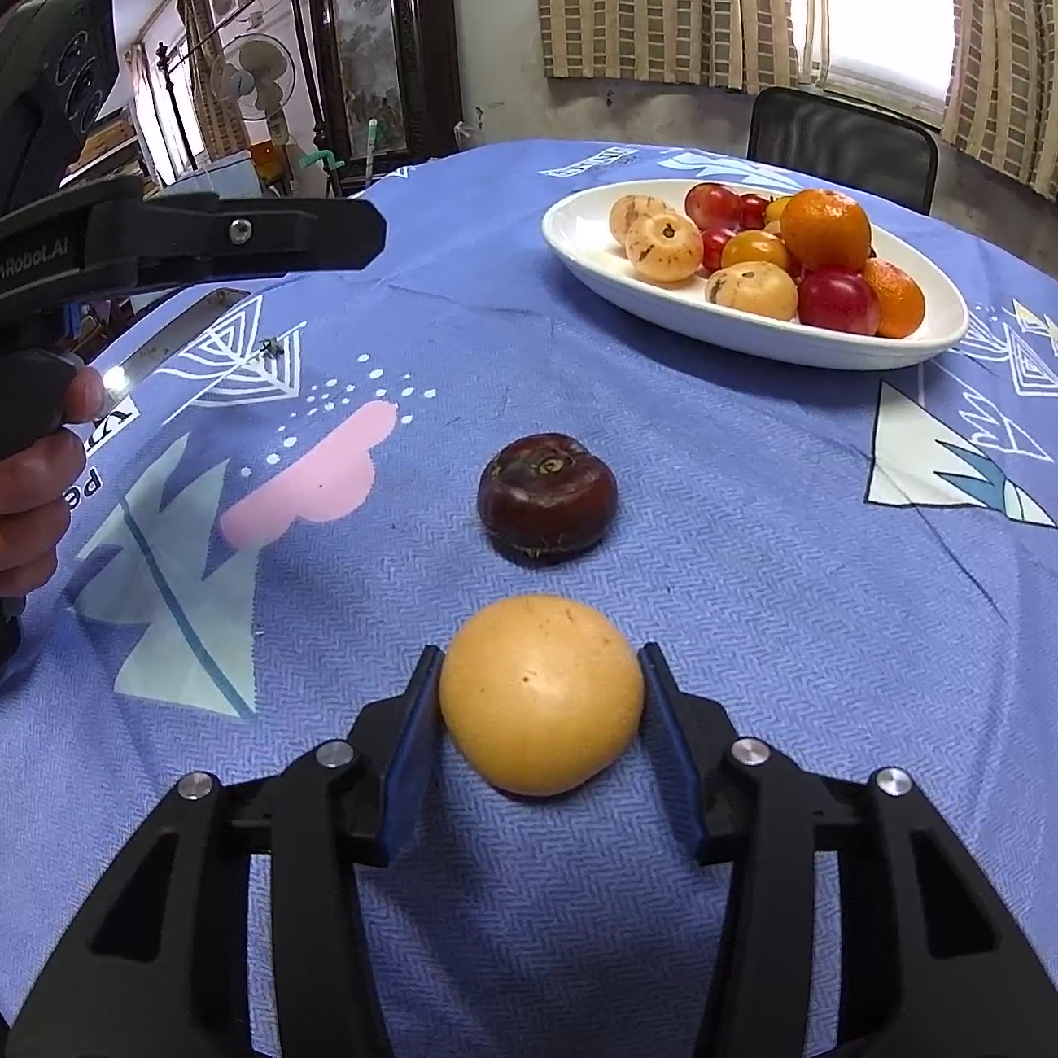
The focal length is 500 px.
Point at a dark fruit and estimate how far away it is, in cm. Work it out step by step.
Pixel: (548, 497)
Endpoints: (477, 498), (618, 498)
Size in pixels = 618 - 477 = 141 px
True size ~ 4.1 cm
Depth = focal length * true size / size in pixels = 500 * 4.1 / 141 = 14.5 cm
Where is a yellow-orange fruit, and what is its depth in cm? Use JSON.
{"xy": [541, 692], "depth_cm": 9.7}
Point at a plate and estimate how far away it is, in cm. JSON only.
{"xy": [714, 314], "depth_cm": 17.0}
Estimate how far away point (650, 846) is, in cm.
9.8
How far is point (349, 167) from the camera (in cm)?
137.8
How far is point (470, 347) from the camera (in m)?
0.225
